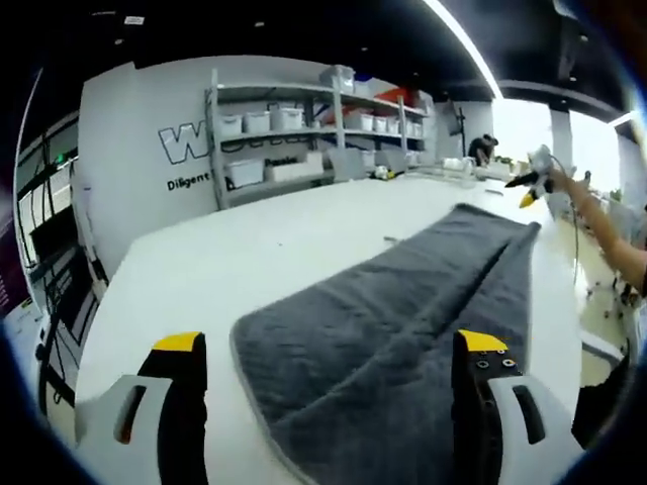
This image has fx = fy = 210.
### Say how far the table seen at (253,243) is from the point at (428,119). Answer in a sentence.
The table seen at (253,243) and the point at (428,119) sit about 5.5 m from each other.

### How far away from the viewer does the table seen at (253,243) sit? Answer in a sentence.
The camera is separated from the table seen at (253,243) by 0.5 m.

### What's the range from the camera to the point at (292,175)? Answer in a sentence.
The distance between the lens and the point at (292,175) is 2.5 m.

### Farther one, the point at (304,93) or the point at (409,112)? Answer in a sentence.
Given the point at (304,93) and the point at (409,112), the farther one from the lens is the point at (409,112).

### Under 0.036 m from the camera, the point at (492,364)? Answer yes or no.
no

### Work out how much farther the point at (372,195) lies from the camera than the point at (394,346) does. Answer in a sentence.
From the viewpoint, the point at (372,195) is farther than the point at (394,346) by approximately 0.7 m.

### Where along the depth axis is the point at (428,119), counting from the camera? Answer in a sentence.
From where the picture was taken, the point at (428,119) is about 4.3 m away.

